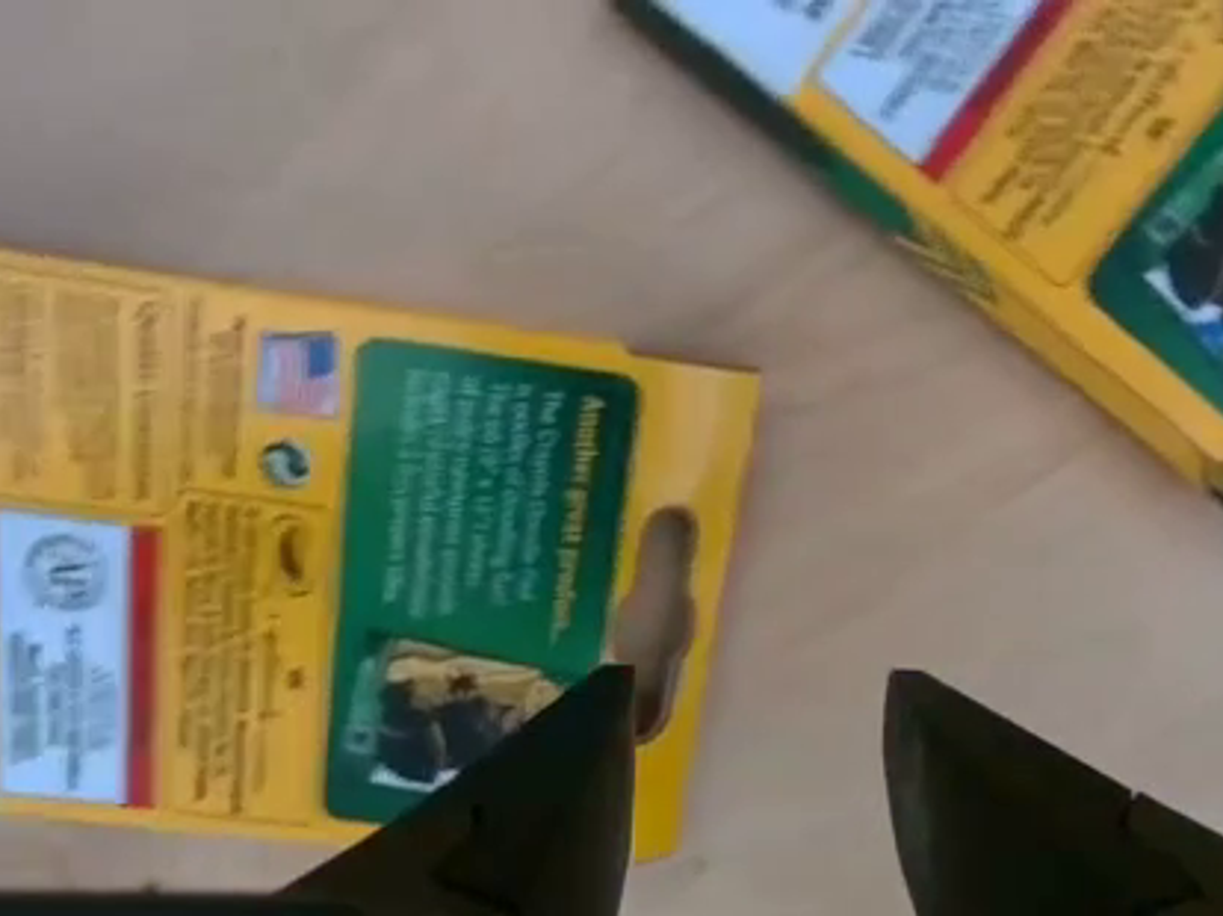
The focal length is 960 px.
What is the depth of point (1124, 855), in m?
0.064
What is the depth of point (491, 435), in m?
0.111
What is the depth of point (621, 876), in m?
0.094
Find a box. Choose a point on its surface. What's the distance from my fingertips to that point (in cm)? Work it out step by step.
Where the fingertips would meet: at (756, 709), depth ≈ 11.0 cm
Box: at (208, 536), depth ≈ 11.1 cm
Ahead = object depth - fingertip depth = 11.1 - 11.0 = 0.1 cm
Right of the fingertips ≈ -6.3 cm
Down from the fingertips ≈ -2.0 cm
Straight-line distance = sqrt(ahead^2 + right^2 + down^2) = sqrt(0.1^2 + (-6.3)^2 + (-2.0)^2) = 6.6 cm
